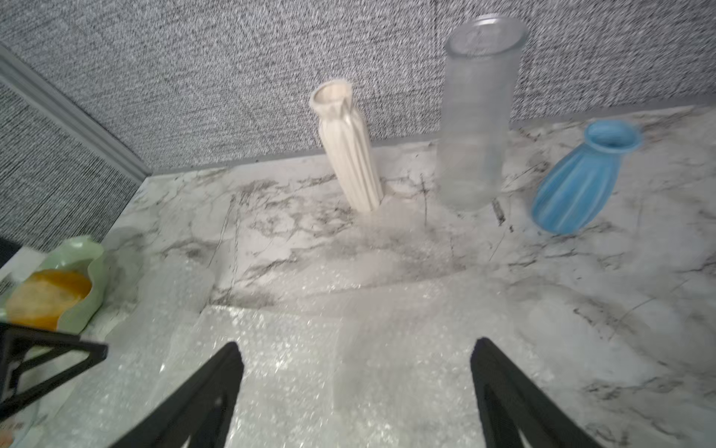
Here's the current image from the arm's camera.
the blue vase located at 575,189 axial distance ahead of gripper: 17.7 cm
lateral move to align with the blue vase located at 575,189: 22.7 cm right
